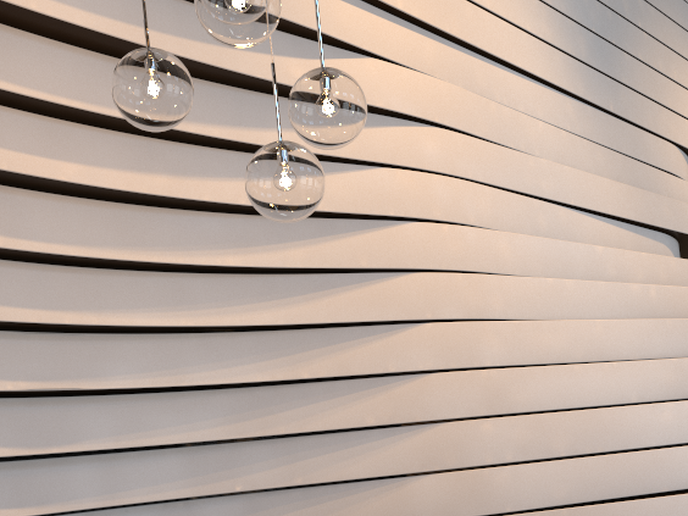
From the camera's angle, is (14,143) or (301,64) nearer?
(14,143)

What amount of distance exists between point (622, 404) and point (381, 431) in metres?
1.18

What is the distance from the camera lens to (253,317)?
141 inches

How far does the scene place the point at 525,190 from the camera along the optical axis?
4.46m

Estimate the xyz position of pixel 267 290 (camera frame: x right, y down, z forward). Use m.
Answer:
(-0.25, 0.11, 3.63)

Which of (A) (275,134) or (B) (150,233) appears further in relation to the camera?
(A) (275,134)

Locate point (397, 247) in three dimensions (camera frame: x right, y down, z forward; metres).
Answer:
(0.19, -0.04, 3.84)

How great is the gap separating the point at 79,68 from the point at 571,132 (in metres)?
2.55

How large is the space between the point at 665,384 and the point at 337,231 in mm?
1542

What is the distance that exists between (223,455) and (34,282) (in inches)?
35.6

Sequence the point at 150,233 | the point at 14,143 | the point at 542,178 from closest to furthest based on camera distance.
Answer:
1. the point at 14,143
2. the point at 150,233
3. the point at 542,178

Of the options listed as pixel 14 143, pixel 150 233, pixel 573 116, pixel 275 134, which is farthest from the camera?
pixel 573 116

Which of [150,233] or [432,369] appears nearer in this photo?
[150,233]

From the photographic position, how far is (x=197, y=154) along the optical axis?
343cm

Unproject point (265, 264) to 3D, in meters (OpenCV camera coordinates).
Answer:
(-0.25, 0.02, 3.58)

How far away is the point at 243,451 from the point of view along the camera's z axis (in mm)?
3673

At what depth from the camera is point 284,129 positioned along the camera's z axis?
3.60 meters

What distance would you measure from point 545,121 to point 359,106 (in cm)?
259

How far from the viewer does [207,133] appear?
3389 mm

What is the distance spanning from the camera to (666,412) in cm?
413

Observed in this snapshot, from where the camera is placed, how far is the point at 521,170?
446 centimetres

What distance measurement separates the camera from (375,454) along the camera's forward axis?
147 inches

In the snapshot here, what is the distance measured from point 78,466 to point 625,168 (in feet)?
10.4
